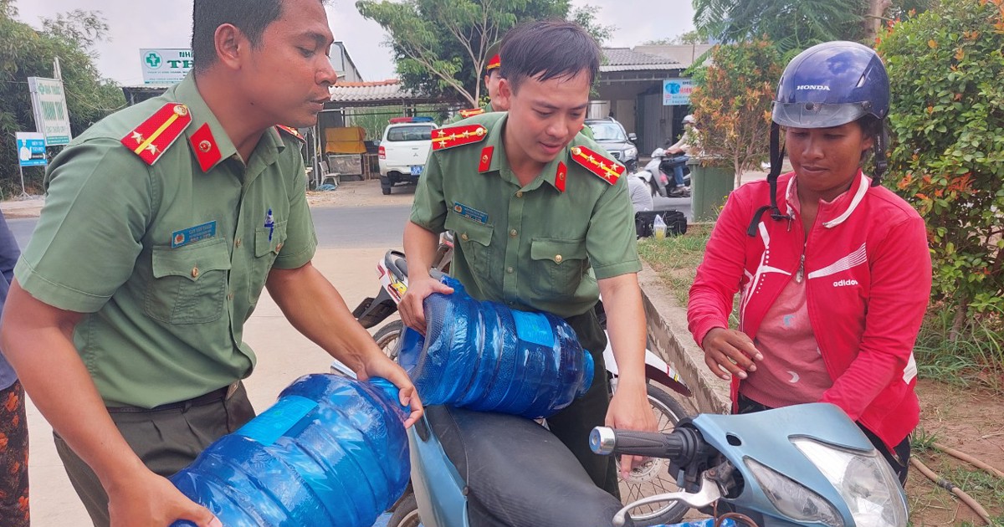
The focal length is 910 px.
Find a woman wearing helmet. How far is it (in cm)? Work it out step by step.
Position in the image: (820, 262)
Edges: (820, 401), (823, 45)
Size in the image = sqrt((823 - 820)**2 + (401 - 45)**2) = 356 px
Actual size ~ 79.1 cm
Depth = focal length * actual size / size in the image = 910 * 79.1 / 356 = 202.2 cm
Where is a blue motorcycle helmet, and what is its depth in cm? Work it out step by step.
Position in the image: (828, 104)
Edges: (748, 232), (868, 47)
Size in the image = sqrt((868 - 748)**2 + (232 - 47)**2) = 221 px
Actual size ~ 48.2 cm
Depth = focal length * actual size / size in the image = 910 * 48.2 / 221 = 198.5 cm
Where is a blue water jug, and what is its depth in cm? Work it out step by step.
Position in the image: (494, 356)
Edges: (402, 338), (591, 376)
Size in the image = sqrt((591 - 402)**2 + (376 - 338)**2) = 193 px
Actual size ~ 43.2 cm
Depth = focal length * actual size / size in the image = 910 * 43.2 / 193 = 203.7 cm
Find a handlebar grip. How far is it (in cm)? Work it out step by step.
Position in the image: (642, 442)
Edges: (589, 440), (694, 445)
Size in the image = sqrt((694 - 589)**2 + (445 - 440)**2) = 105 px
Actual size ~ 16.4 cm
Depth = focal length * actual size / size in the image = 910 * 16.4 / 105 = 142.1 cm
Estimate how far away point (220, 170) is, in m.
1.755
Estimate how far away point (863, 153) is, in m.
2.025
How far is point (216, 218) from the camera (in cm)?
175.1
